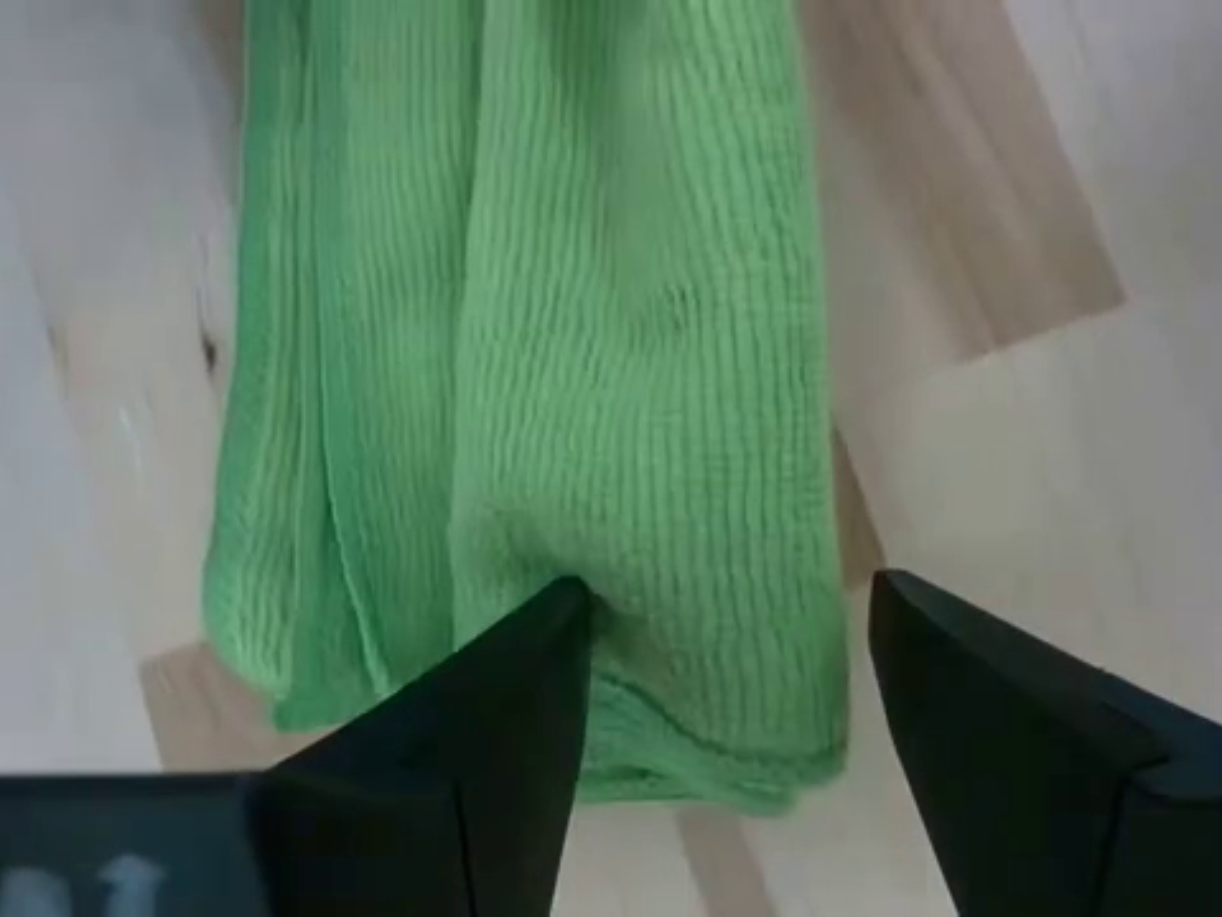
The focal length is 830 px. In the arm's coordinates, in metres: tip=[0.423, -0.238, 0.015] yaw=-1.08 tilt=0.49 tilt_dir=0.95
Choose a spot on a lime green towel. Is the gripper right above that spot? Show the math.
Lime green towel: pixel (528, 360)
Where the gripper would land: (724, 611)
Offset right in the picture ≈ -0.026 m
Offset up in the picture ≈ 0.034 m
Picture right, in the arm's axes = (cos(yaw), sin(yaw)) = (cos(-1.08), sin(-1.08)) = (0.471, -0.882)
Picture up, in the arm's axes = (-sin(yaw), cos(yaw)) = (0.882, 0.471)
Move = offset right · picture right + offset up · picture up = -0.026 · (0.471, -0.882) + 0.034 · (0.882, 0.471) = (0.018, 0.039) m
Goal = tip + move = (0.423, -0.238) + (0.018, 0.039) = (0.441, -0.199) m
Distance to move = √(0.018² + 0.039²) = 0.043 m
Lined up (within 0.02 m)? 0.043 ≥ 0.02, so no
